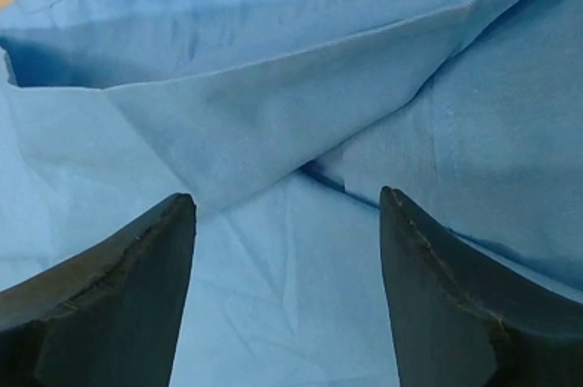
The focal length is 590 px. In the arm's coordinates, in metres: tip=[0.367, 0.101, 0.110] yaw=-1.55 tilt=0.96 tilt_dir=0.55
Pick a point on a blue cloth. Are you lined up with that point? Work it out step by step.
Blue cloth: at (422, 21)
Spot straight below the gripper: (404, 169)
Error right in the image ≈ 0.012 m
Error up in the image ≈ 0.050 m
Image right, in the arm's axes = (cos(yaw), sin(yaw)) = (cos(-1.55), sin(-1.55)) = (0.021, -1.000)
Image up, in the arm's axes = (-sin(yaw), cos(yaw)) = (1.000, 0.021)
Move = error right × image right + error up × image up = 0.012 × (0.021, -1.000) + 0.050 × (1.000, 0.021) = (0.050, -0.011) m
Target = tip + move = (0.367, 0.101) + (0.050, -0.011) = (0.417, 0.090) m
Distance to move = √(0.050² + (-0.011)²) = 0.051 m
Lined up (within 0.02 m)? 0.051 ≥ 0.02, so no
